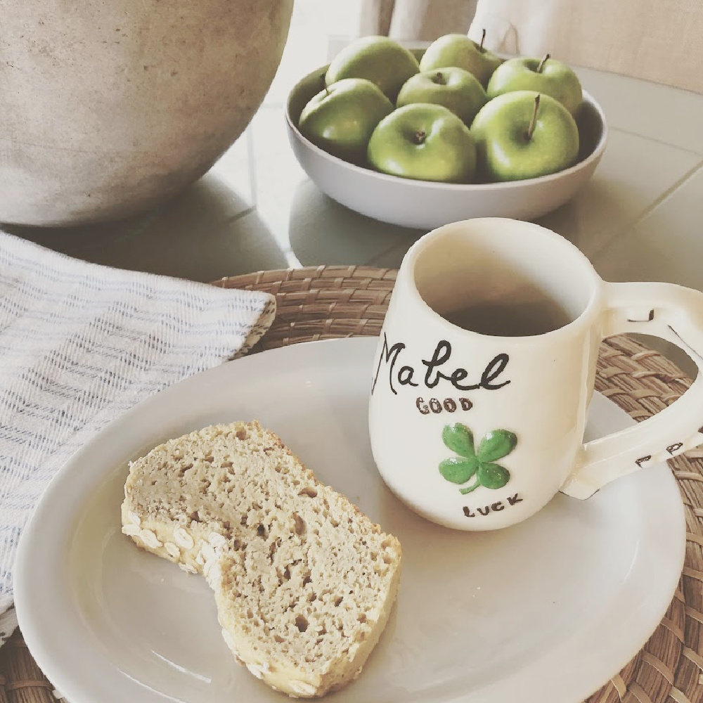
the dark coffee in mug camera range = 48.7 cm
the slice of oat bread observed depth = 47.1 cm
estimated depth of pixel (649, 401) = 57.7 cm
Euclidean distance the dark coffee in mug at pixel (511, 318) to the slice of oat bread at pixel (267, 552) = 14.5 cm
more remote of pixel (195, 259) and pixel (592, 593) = Pixel (195, 259)
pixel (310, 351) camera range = 55.7 cm
